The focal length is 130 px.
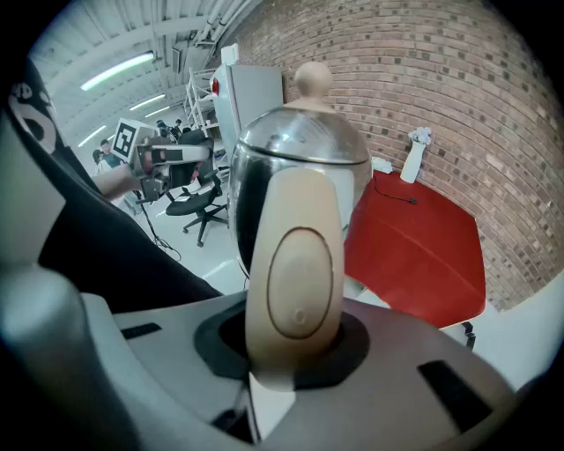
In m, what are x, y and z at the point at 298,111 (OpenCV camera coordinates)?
(0.012, -0.086, 0.084)

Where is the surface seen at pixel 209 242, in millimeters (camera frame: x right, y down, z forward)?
(-802, 222, 1341)

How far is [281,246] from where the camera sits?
66 millimetres

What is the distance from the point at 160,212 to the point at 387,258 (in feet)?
9.57

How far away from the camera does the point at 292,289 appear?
60mm

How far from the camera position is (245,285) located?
1007 millimetres

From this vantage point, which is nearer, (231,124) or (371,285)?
(371,285)

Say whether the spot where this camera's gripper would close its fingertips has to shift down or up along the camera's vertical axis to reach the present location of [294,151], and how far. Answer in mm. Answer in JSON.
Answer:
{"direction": "up", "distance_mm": 99}

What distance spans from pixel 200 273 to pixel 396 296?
1.45 m

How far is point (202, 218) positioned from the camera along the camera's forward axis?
137.3cm

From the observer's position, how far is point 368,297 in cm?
71.8

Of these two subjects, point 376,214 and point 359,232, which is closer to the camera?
point 376,214

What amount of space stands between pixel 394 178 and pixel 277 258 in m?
0.92

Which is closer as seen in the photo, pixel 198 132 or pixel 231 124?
pixel 231 124

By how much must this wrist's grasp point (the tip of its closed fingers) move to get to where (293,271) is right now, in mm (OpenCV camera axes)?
(13, -29, -44)

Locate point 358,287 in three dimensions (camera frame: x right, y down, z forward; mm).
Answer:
(577, 497, 873)

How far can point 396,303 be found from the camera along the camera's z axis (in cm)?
46.3

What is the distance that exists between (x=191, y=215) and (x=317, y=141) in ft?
6.93

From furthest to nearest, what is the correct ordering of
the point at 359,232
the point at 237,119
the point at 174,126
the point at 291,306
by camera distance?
the point at 174,126 > the point at 237,119 > the point at 359,232 > the point at 291,306

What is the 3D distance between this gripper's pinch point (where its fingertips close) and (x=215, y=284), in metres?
1.18

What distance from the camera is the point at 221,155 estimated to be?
8.106ft

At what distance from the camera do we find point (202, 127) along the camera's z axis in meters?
1.73

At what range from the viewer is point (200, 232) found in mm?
1301

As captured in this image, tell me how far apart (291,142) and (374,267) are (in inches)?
24.88

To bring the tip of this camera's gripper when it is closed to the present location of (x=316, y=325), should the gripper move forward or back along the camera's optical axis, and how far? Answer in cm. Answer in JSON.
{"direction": "back", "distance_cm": 4.8}

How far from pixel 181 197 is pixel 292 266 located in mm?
1601

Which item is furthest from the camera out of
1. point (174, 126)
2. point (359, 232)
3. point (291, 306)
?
point (174, 126)
